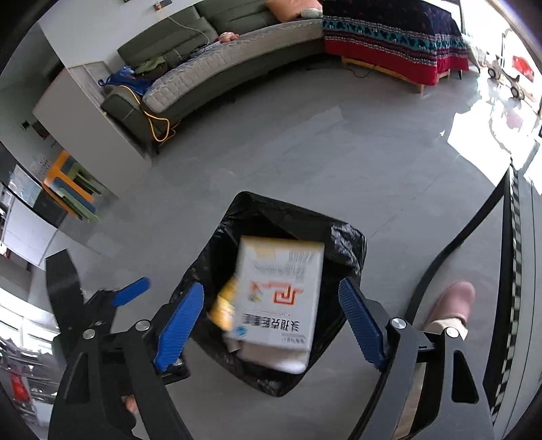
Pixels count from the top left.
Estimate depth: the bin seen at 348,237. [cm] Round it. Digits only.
37
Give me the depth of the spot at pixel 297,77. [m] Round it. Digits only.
1.20
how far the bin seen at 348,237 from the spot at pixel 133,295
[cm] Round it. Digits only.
36
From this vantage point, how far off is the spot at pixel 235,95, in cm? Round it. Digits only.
129
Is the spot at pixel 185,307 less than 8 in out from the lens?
yes
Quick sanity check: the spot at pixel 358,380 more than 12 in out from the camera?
yes
